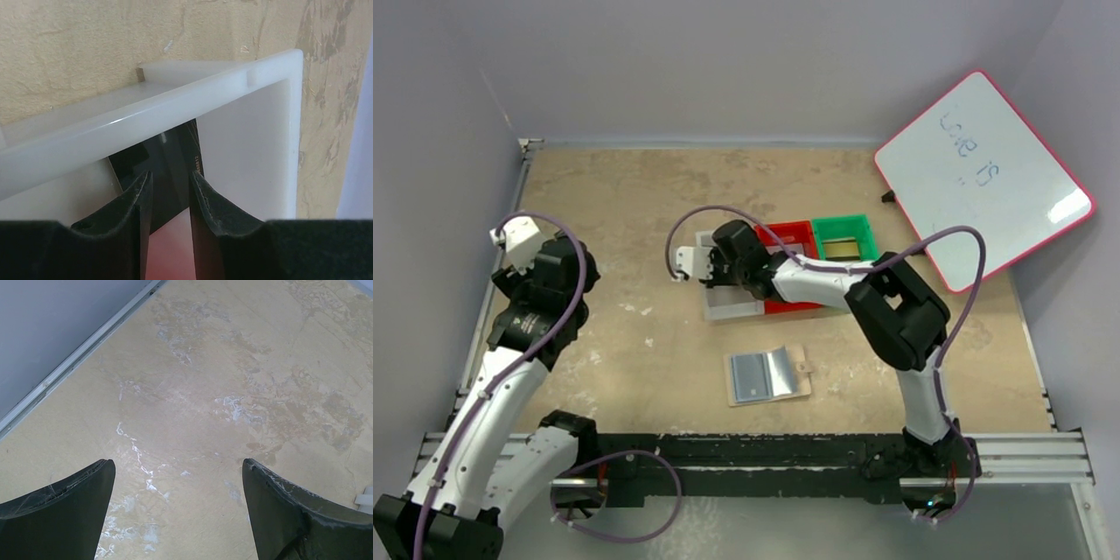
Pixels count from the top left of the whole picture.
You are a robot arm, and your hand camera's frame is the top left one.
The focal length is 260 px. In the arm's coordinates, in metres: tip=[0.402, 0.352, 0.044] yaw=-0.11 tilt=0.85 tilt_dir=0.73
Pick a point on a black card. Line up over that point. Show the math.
Black card: at (171, 151)
Where the gripper would land: (150, 164)
Gap right in the image: about 0.016 m
Gap up in the image: about 0.006 m
Image right, in the arm's axes = (cos(yaw), sin(yaw)) = (cos(-0.11), sin(-0.11)) = (0.994, -0.110)
Image up, in the arm's axes = (-sin(yaw), cos(yaw)) = (0.110, 0.994)
Move = gap right * image right + gap up * image up = 0.016 * (0.994, -0.110) + 0.006 * (0.110, 0.994) = (0.017, 0.004) m
Goal = tip + move = (0.402, 0.352) + (0.017, 0.004) = (0.419, 0.356) m
Length of the move = sqrt(0.017^2 + 0.004^2) = 0.017 m
Lined up already (within 0.02 m)? 0.017 < 0.02, so yes
